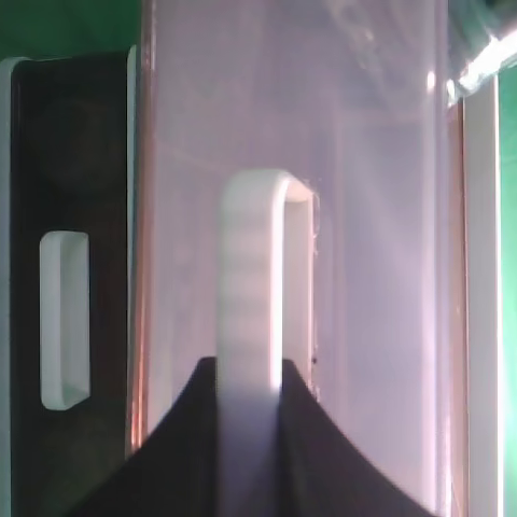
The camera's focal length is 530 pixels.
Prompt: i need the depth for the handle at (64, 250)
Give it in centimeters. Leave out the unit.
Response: 29.1

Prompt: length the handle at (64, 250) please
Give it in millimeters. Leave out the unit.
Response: 96

